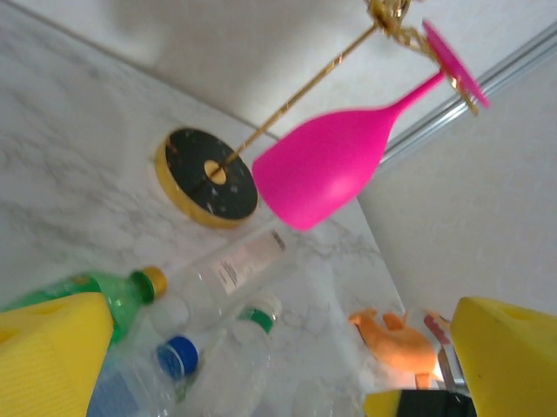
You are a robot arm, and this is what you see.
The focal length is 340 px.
between the blue-capped bottle seen at (137, 386) and the yellow cap seen at (153, 273), the one farther from the fingertips is the yellow cap.
In image terms, the vertical direction the green bottle seen at (136, 291) must move to reach the blue-capped bottle seen at (137, 386) is down.
As seen in the photo, from the green bottle seen at (136, 291) the gripper is off to the right.
